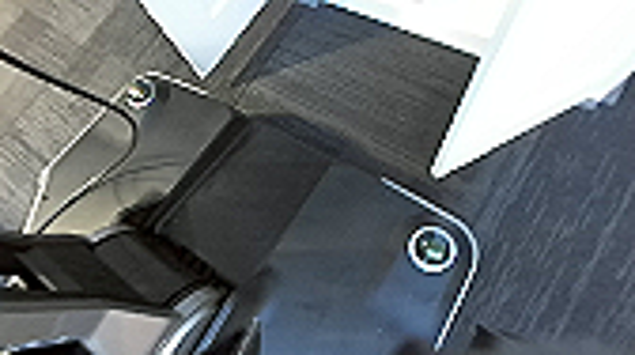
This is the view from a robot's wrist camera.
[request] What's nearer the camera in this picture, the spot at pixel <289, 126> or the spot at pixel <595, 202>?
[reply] the spot at pixel <595, 202>
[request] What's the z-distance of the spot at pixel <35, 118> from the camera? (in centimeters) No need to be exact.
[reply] around 101 centimeters
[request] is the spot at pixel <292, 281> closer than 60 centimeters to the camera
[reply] yes
